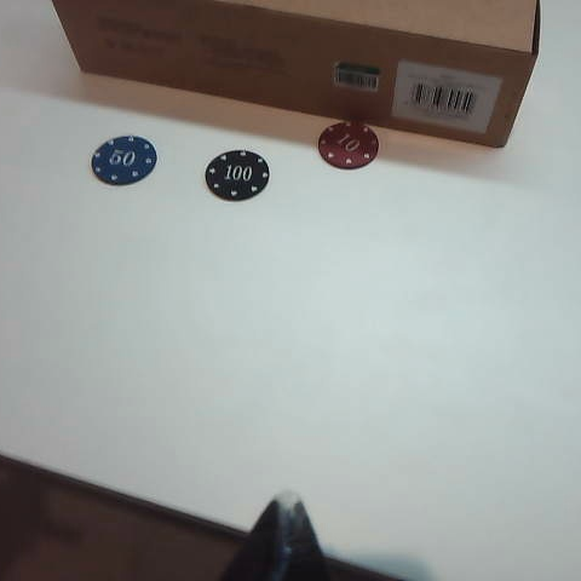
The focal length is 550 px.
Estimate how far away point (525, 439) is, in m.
0.26
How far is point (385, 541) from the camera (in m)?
0.23
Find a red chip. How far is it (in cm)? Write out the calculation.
Position in the image: (347, 142)
Edges: (317, 145), (378, 145)
Span in the image = 378 - 317 = 61 px
True span ≈ 3.8 cm
Distance from the camera = focal length × true span / span in the image = 550 × 3.8 / 61 = 34.3 cm
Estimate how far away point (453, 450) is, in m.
0.25
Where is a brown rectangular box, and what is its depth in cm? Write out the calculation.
Position in the image: (293, 50)
Edges: (97, 73), (530, 73)
Span in the image = 530 - 97 = 433 px
True span ≈ 28.0 cm
Distance from the camera = focal length × true span / span in the image = 550 × 28.0 / 433 = 35.6 cm
